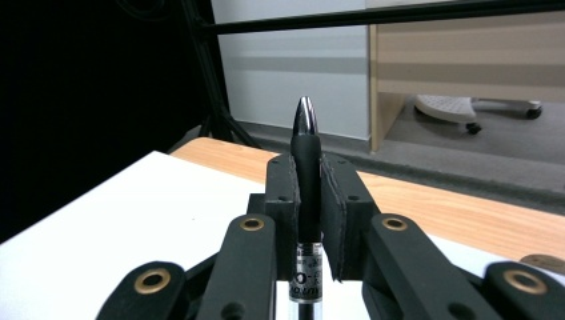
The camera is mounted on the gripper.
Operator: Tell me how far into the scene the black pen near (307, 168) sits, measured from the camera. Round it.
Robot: 10 centimeters
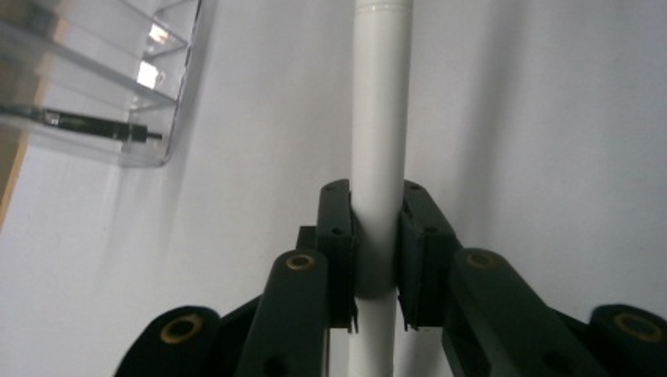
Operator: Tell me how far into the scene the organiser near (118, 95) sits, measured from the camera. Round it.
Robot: 19 centimeters
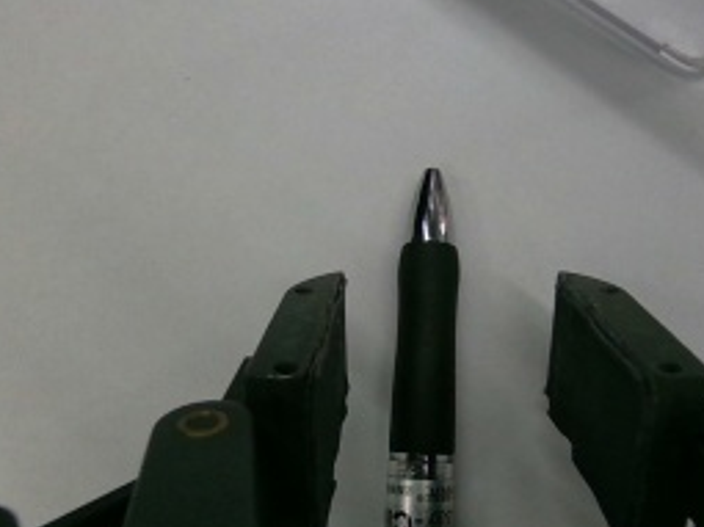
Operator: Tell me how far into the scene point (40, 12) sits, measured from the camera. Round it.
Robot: 15 centimeters
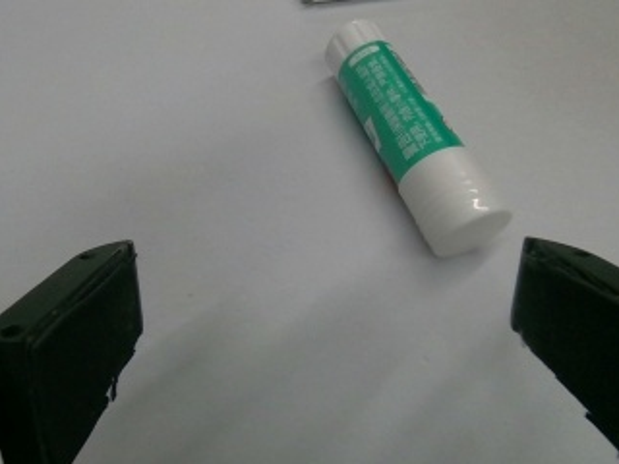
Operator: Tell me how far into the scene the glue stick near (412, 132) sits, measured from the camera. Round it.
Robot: 14 centimeters
